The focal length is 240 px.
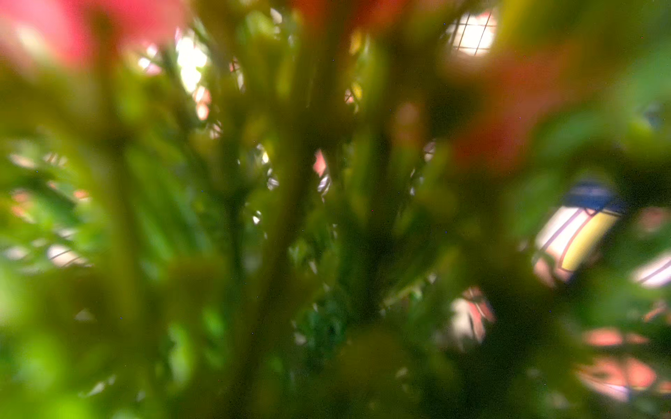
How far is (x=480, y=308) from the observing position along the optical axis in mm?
97

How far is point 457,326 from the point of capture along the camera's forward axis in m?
0.10

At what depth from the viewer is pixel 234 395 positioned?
7.6 centimetres

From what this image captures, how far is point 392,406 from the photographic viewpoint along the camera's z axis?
8.1 centimetres

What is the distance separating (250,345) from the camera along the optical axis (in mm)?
84

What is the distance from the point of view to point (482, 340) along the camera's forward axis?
0.302 ft

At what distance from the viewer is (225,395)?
0.07 meters
